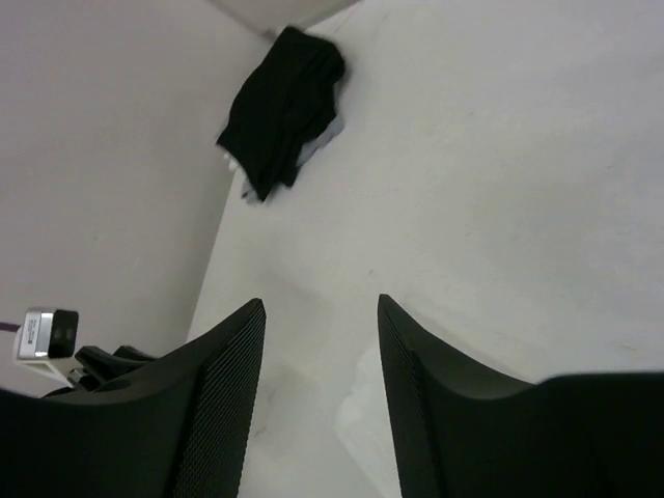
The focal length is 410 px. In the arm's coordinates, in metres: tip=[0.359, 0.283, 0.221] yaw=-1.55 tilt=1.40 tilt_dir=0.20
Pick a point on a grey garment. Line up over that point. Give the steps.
Grey garment: at (337, 125)
Where the gripper would land: (547, 366)
Gap right in the image ≈ -0.173 m
Gap up in the image ≈ 0.319 m
Image right, in the arm's axes = (cos(yaw), sin(yaw)) = (cos(-1.55), sin(-1.55)) = (0.021, -1.000)
Image up, in the arm's axes = (-sin(yaw), cos(yaw)) = (1.000, 0.021)
Move = gap right × image right + gap up × image up = -0.173 × (0.021, -1.000) + 0.319 × (1.000, 0.021) = (0.315, 0.180) m
Goal = tip + move = (0.359, 0.283) + (0.315, 0.180) = (0.674, 0.463) m
Length of the move = √(0.315² + 0.180²) = 0.363 m
Lined up already (within 0.02 m)? 0.363 ≥ 0.02, so no
